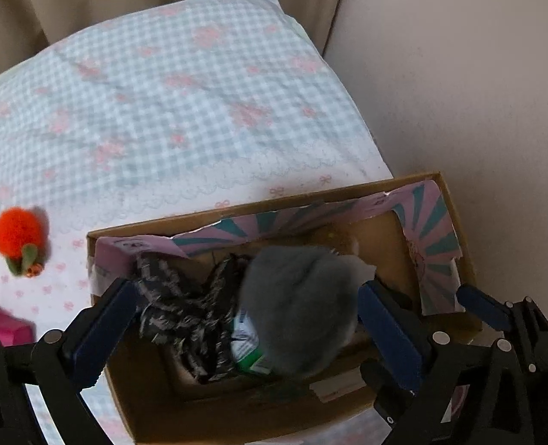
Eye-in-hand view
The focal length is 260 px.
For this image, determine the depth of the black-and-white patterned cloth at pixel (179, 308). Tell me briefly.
The distance between the lens and the black-and-white patterned cloth at pixel (179, 308) is 20.3 centimetres.
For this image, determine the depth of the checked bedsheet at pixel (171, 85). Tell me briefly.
The distance between the lens and the checked bedsheet at pixel (171, 85) is 32.6 centimetres.
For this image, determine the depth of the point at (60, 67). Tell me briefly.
The distance between the lens and the point at (60, 67) is 28.9 centimetres.
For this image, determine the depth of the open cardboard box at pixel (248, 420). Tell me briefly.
The distance between the lens and the open cardboard box at pixel (248, 420) is 17.6 centimetres.
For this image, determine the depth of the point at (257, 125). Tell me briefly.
The distance between the lens and the point at (257, 125) is 33.0 centimetres.
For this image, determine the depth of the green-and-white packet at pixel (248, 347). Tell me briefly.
The distance between the lens and the green-and-white packet at pixel (248, 347) is 21.1 centimetres.
